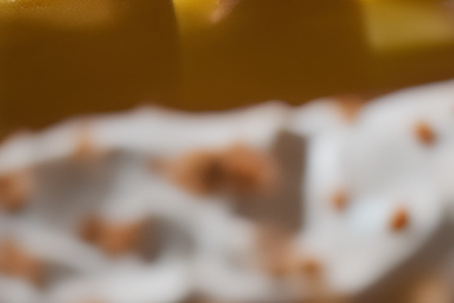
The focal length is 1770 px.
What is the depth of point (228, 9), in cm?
21.3
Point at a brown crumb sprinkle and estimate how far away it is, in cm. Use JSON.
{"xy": [223, 170], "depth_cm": 18.9}
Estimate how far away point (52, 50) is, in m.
0.21
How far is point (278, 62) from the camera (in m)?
0.20
